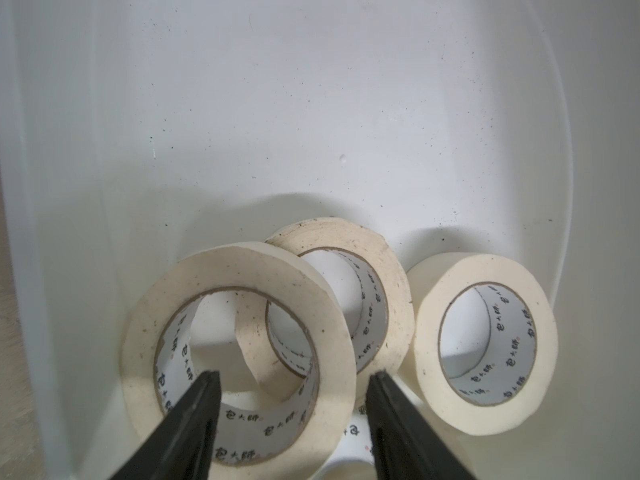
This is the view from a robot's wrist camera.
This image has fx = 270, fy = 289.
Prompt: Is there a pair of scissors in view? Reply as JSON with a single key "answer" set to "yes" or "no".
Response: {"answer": "no"}

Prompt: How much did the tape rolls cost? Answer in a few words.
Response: Can't tell from the photo.

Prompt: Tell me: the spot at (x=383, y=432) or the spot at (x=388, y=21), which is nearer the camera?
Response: the spot at (x=383, y=432)

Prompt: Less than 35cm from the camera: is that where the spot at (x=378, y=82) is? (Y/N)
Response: Y

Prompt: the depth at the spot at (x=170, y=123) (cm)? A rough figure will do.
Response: about 18cm

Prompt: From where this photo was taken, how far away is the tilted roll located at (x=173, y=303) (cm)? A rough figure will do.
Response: about 12cm

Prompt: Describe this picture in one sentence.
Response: Several rolls of cream-colored tape lie in a white plastic bin, with two dark gripper fingers reaching in from the bottom edge.

